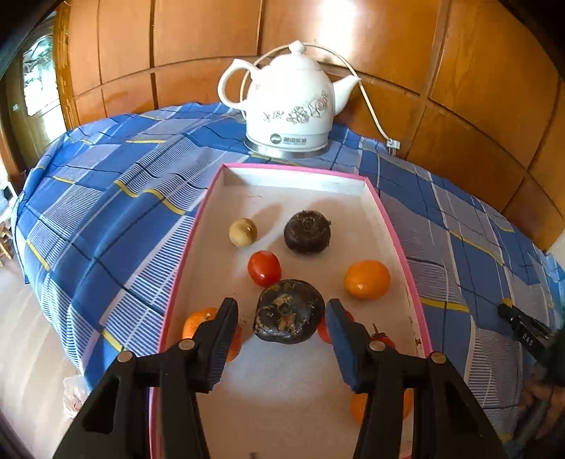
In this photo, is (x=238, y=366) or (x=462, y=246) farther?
(x=462, y=246)

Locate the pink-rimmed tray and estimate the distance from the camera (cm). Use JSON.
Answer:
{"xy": [380, 238], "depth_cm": 21.6}

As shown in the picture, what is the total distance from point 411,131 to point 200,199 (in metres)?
0.472

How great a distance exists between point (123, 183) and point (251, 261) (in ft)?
0.766

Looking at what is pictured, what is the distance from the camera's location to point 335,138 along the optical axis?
415 millimetres

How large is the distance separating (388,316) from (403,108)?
17.73 inches

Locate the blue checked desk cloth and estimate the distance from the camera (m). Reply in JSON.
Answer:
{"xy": [105, 219], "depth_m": 0.206}

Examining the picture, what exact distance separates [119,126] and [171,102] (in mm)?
183

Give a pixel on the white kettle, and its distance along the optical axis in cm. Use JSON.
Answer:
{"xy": [290, 102], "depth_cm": 26.2}

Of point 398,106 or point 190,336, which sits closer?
point 190,336

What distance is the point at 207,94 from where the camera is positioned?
479 mm

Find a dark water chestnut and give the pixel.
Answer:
(289,311)

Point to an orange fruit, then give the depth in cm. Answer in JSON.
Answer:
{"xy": [367, 284], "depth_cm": 15.9}

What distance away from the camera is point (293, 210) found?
0.243m

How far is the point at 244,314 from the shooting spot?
0.161m

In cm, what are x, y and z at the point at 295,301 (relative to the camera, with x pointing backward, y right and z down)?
(-13.9, 0.9, 3.6)

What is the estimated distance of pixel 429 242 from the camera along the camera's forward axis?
24.0 centimetres

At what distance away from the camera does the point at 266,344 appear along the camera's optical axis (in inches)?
5.81

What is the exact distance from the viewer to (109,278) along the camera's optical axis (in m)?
0.155

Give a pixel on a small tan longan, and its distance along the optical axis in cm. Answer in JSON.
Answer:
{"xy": [243, 231], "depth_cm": 18.7}

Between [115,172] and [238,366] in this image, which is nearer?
[238,366]

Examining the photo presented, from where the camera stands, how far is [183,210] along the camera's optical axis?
0.235 m

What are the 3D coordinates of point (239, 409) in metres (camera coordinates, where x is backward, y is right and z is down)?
(-0.114, -0.028, 0.110)
